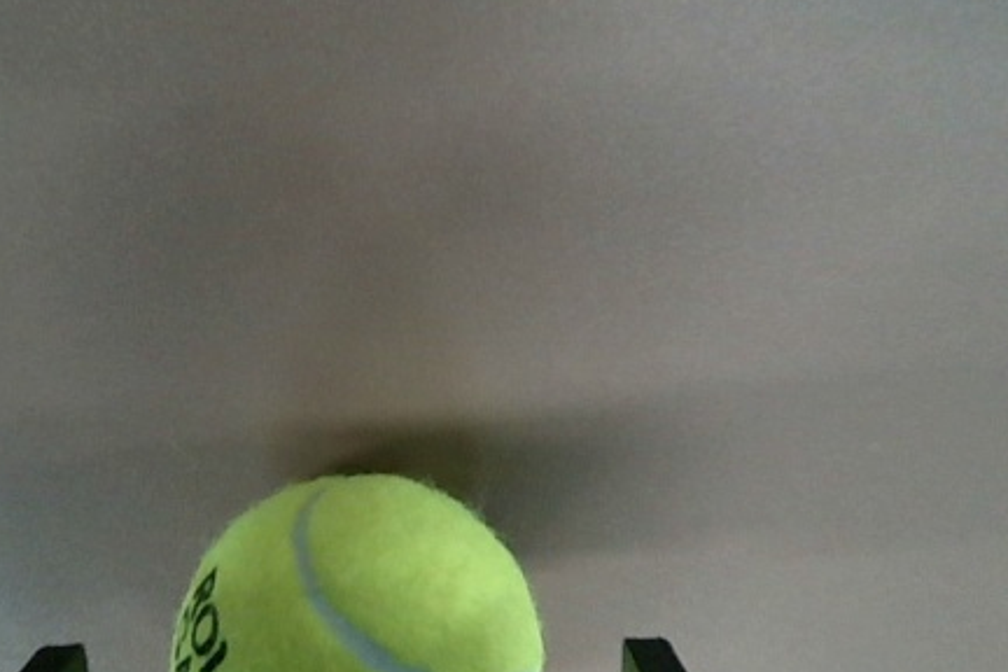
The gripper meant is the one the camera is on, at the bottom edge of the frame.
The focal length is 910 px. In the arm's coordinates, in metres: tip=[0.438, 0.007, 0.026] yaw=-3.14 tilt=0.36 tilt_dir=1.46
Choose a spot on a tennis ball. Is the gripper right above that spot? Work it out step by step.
Tennis ball: at (355, 645)
Going straight down, the gripper lands at: (356, 656)
Offset right in the image ≈ 0.002 m
Offset up in the image ≈ 0.020 m
Image right, in the arm's axes = (cos(yaw), sin(yaw)) = (cos(-3.14), sin(-3.14)) = (-1.000, -0.002)
Image up, in the arm's axes = (-sin(yaw), cos(yaw)) = (0.002, -1.000)
Move = offset right × image right + offset up × image up = 0.002 × (-1.000, -0.002) + 0.020 × (0.002, -1.000) = (-0.002, -0.020) m
Target = tip + move = (0.438, 0.007) + (-0.002, -0.020) = (0.436, -0.013) m
Distance to move = √((-0.002)² + (-0.020)²) = 0.02010 m
Lined up (within 0.02 m)? 0.02010 ≥ 0.02, so no
